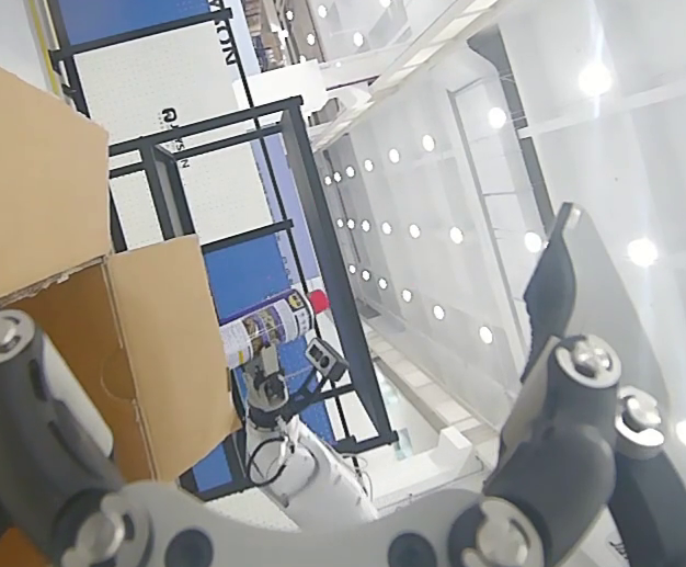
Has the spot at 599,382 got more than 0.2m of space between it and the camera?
No.
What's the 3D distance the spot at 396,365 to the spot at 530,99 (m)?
3.92
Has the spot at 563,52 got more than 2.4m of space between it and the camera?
Yes.
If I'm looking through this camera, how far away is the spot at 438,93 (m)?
6.35
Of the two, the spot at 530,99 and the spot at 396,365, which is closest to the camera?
spot at 530,99
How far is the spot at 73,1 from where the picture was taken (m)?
2.71
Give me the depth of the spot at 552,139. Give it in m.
5.30
